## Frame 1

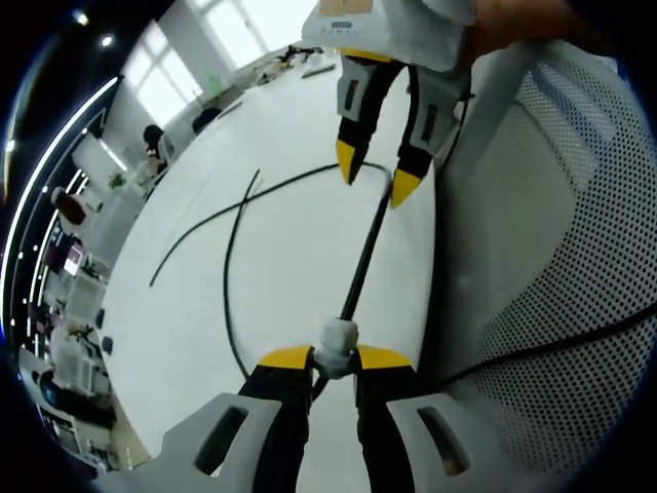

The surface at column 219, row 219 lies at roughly 0.390 meters from the camera.
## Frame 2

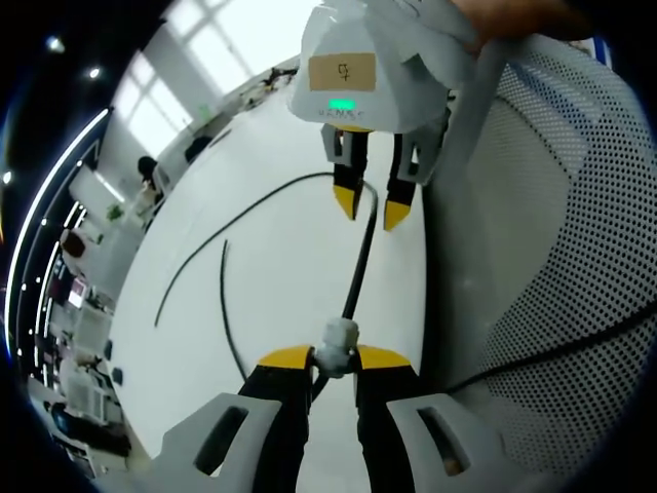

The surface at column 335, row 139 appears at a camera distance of 0.145 meters.
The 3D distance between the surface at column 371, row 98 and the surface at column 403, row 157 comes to 0.091 meters.
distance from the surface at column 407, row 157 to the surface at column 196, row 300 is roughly 0.411 meters
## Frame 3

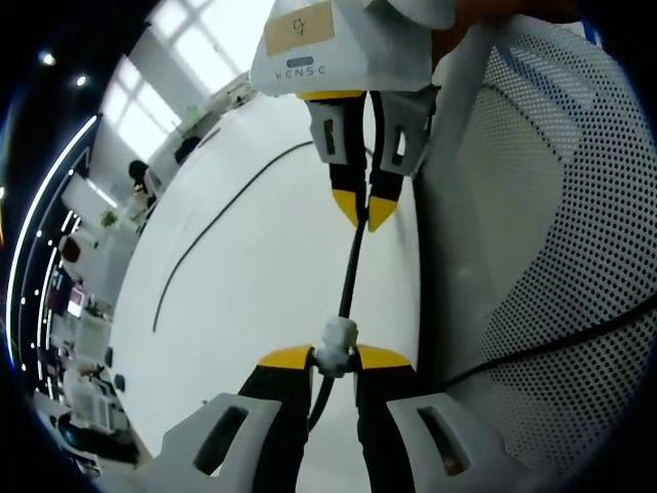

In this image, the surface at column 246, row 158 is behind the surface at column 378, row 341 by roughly 0.337 meters.
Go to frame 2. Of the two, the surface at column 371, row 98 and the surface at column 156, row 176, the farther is the surface at column 156, row 176.
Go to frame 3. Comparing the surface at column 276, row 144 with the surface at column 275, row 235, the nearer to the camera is the surface at column 275, row 235.
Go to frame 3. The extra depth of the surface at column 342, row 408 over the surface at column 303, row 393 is 0.106 meters.
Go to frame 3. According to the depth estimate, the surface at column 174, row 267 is 0.436 meters from the camera.
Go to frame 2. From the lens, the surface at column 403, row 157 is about 0.135 meters away.
